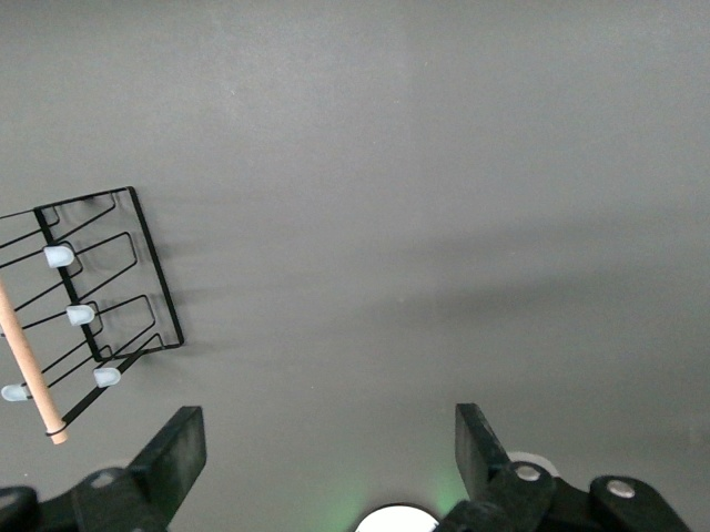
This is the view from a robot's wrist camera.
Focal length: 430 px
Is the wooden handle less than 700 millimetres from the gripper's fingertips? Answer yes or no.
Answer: Yes
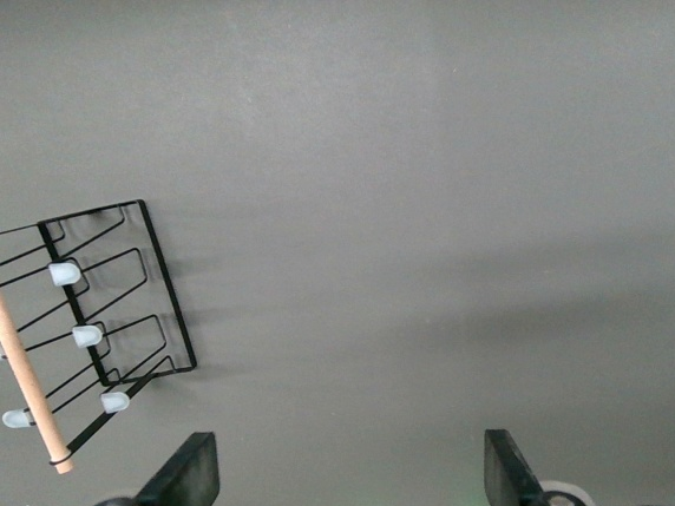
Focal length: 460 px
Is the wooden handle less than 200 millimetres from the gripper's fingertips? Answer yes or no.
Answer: No
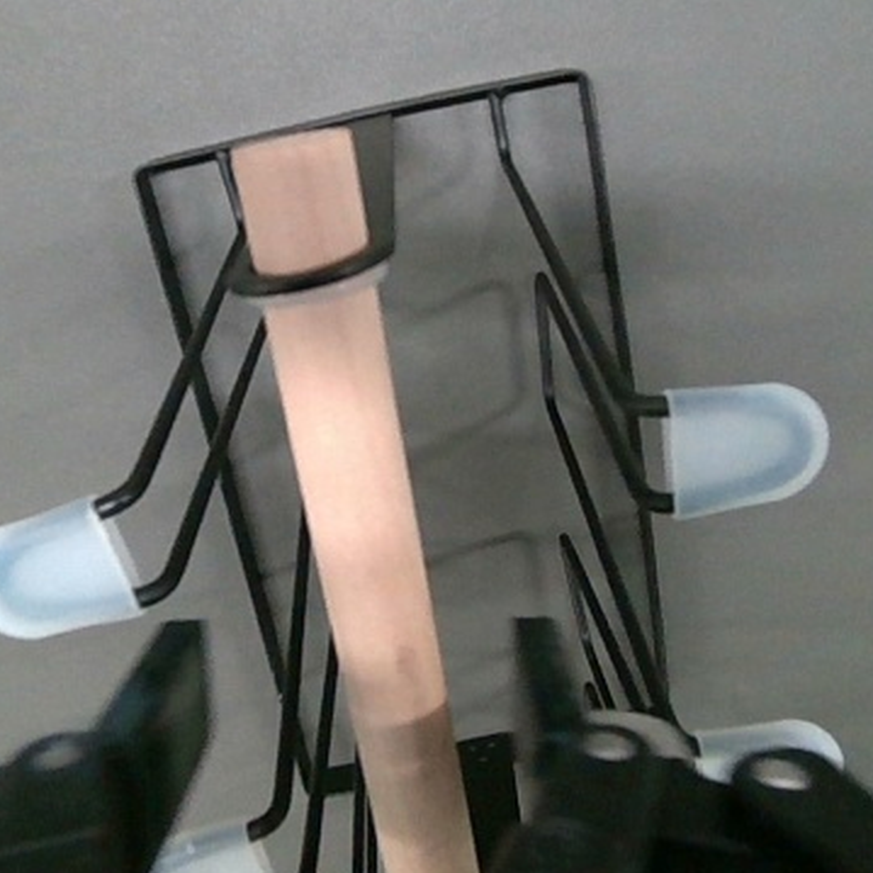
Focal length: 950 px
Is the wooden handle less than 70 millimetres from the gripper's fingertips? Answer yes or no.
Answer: No
